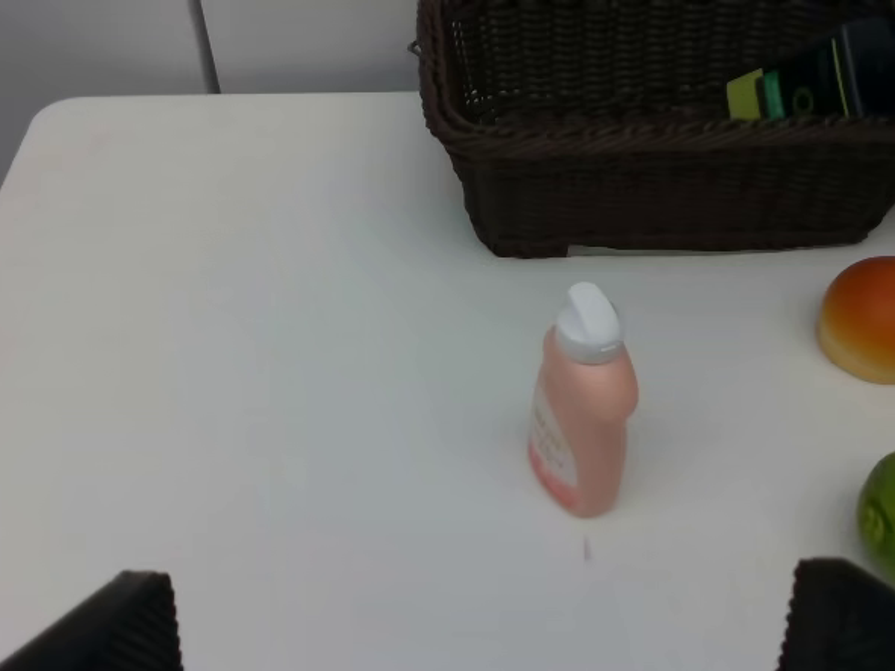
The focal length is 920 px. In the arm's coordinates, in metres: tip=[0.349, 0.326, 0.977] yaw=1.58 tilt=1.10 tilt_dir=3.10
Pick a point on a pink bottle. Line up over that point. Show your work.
Pink bottle: pixel (583, 411)
Going straight down, the gripper lands: below the picture
Error right in the picture ~ 0.064 m
Error up in the picture ~ 0.166 m
Picture right, in the arm's axes = (cos(yaw), sin(yaw)) = (cos(1.58), sin(1.58)) = (-0.009, 1.000)
Picture up, in the arm's axes = (-sin(yaw), cos(yaw)) = (-1.000, -0.009)
Move = error right * picture right + error up * picture up = 0.064 * (-0.009, 1.000) + 0.166 * (-1.000, -0.009) = (-0.167, 0.063) m
Target = tip + move = (0.349, 0.326) + (-0.167, 0.063) = (0.182, 0.389) m
Length of the move = sqrt((-0.167)**2 + 0.063**2) = 0.178 m
Lined up before the move (within 0.02 m)? 0.178 >= 0.02, so no
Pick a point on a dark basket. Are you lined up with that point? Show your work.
Dark basket: pixel (662, 199)
Going straight down, the gripper lands: below the picture
Error right in the picture ~ 0.129 m
Error up in the picture ~ 0.337 m
Picture right, in the arm's axes = (cos(yaw), sin(yaw)) = (cos(1.58), sin(1.58)) = (-0.009, 1.000)
Picture up, in the arm's axes = (-sin(yaw), cos(yaw)) = (-1.000, -0.009)
Move = error right * picture right + error up * picture up = 0.129 * (-0.009, 1.000) + 0.337 * (-1.000, -0.009) = (-0.338, 0.126) m
Target = tip + move = (0.349, 0.326) + (-0.338, 0.126) = (0.011, 0.452) m
Length of the move = sqrt((-0.338)**2 + 0.126**2) = 0.361 m
Lined up (within 0.02 m)? 0.361 >= 0.02, so no
